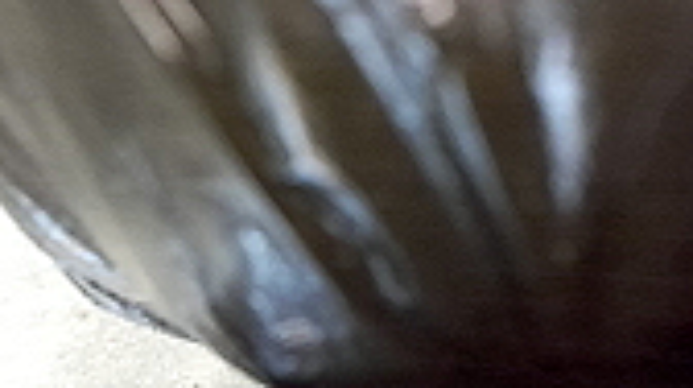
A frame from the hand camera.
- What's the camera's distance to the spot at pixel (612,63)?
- I'd say 8.7 cm.
